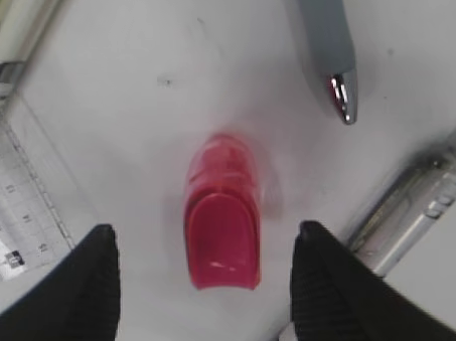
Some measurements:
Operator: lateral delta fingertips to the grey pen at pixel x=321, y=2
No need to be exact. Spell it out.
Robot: right by thirty-two millimetres
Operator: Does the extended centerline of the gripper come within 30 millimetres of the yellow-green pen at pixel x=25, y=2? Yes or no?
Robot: no
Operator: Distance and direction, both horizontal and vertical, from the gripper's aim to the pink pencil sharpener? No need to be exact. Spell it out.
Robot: right by six millimetres, then up by six millimetres
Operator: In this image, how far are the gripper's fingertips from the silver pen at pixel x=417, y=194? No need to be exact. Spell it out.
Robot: sixty-six millimetres
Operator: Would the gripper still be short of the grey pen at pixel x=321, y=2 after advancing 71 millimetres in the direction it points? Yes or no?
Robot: no
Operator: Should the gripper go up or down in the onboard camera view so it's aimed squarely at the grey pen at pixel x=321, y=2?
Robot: up
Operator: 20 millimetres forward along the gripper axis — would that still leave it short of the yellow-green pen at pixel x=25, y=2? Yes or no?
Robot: yes
